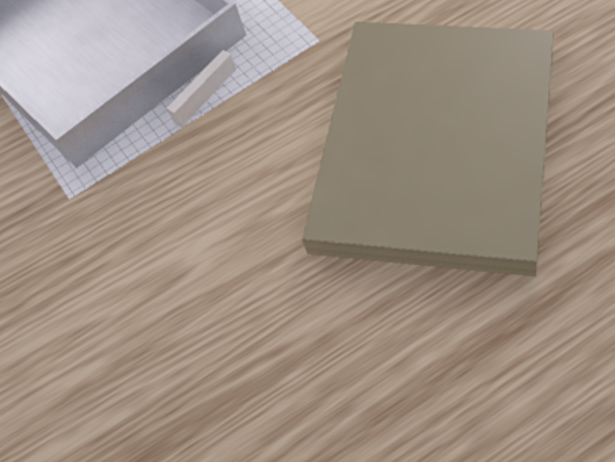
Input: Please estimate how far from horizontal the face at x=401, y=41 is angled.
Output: 0°
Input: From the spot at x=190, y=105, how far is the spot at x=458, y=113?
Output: 11 in
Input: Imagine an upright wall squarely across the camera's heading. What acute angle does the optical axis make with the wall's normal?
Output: 58°
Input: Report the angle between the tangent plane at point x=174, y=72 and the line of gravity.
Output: 0°
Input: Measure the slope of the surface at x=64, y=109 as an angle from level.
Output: 0°
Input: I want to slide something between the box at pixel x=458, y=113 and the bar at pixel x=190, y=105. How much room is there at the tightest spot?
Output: 5 in
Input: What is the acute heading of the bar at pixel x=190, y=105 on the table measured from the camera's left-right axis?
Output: 53°
